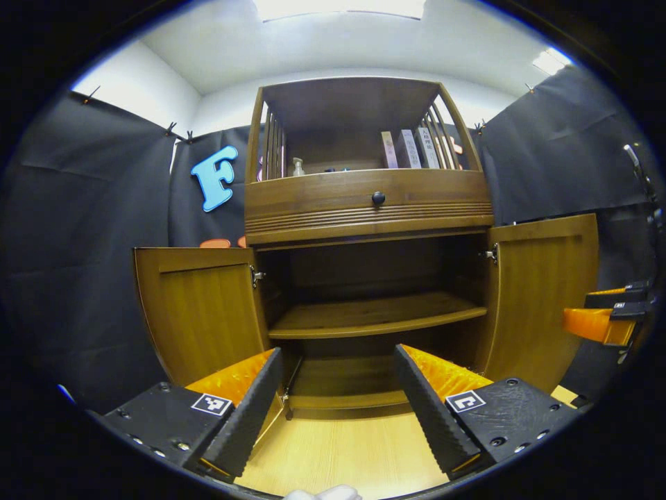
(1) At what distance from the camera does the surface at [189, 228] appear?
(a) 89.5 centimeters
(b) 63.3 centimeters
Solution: (a) 89.5 centimeters
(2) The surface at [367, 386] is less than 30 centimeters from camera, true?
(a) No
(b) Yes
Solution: (a) No
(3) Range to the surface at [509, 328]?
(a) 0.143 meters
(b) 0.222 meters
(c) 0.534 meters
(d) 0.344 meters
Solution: (d) 0.344 meters
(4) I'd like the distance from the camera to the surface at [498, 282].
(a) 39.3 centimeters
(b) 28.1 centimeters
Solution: (a) 39.3 centimeters
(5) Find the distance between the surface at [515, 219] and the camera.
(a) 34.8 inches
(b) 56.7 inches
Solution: (a) 34.8 inches
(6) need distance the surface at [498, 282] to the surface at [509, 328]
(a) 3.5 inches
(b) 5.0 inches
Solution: (b) 5.0 inches
